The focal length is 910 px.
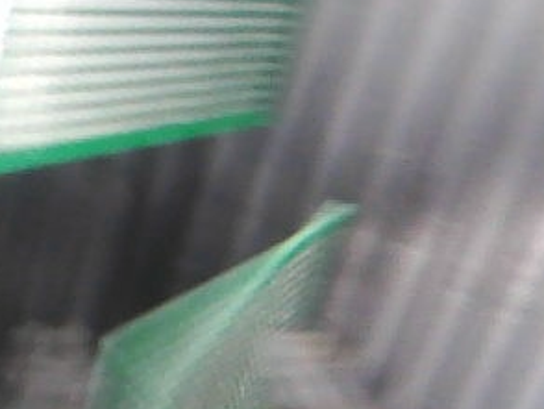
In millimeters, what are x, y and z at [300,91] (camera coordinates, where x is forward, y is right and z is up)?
(158, 5, 19)

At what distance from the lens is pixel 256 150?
0.531ft

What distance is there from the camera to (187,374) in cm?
11.6

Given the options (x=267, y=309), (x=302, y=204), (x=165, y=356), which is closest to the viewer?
(x=165, y=356)

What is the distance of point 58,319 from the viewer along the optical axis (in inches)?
6.89

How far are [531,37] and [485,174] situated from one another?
0.076 ft

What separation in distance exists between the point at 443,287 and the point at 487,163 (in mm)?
23

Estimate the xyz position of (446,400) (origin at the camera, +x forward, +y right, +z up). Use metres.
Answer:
(0.169, 0.031, -0.035)

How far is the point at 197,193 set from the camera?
16.6cm

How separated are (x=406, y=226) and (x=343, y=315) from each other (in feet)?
0.066

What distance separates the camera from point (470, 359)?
0.167 m

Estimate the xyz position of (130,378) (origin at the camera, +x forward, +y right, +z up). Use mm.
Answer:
(109, -17, -21)

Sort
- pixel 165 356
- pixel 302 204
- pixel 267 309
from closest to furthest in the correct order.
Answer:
pixel 165 356 < pixel 267 309 < pixel 302 204

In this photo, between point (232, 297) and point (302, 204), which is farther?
point (302, 204)

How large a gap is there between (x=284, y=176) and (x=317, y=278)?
19 mm

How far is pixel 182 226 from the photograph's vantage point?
168 millimetres

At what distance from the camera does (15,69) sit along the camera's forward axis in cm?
9.9

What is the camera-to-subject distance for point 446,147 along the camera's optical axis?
6.20 inches

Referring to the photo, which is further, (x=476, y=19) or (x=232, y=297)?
(x=476, y=19)

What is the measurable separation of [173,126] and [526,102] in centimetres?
6.0

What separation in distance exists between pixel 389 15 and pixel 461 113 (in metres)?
0.020

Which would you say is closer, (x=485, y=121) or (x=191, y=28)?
(x=191, y=28)

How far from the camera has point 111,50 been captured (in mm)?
113
